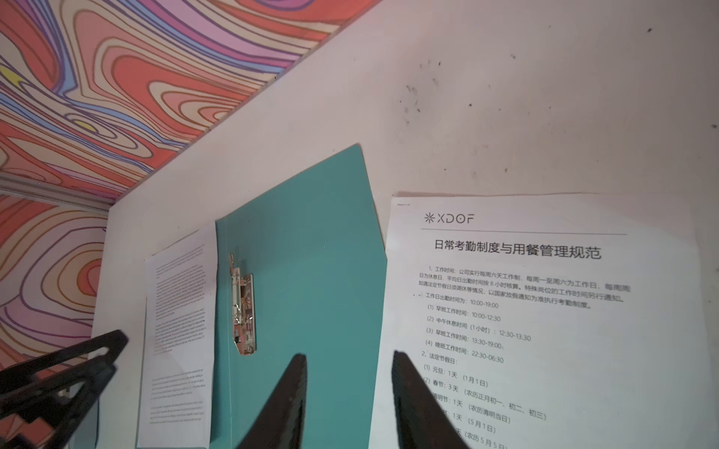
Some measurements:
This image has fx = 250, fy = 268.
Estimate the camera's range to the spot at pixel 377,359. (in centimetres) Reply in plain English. The spot at pixel 377,359 lies at roughly 25.2 cm from the camera.
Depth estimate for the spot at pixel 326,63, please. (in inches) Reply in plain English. From the lens, the spot at pixel 326,63 is about 15.1 in away.
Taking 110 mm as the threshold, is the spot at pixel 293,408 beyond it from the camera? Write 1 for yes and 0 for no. 0
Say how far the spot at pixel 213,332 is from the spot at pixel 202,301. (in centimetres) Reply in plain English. As the crow flies, the spot at pixel 213,332 to the spot at pixel 202,301 is 5.5 cm.
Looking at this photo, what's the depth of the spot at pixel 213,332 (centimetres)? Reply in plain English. The spot at pixel 213,332 appears at a camera distance of 38.0 cm.
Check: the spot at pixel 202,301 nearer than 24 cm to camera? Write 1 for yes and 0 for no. 0
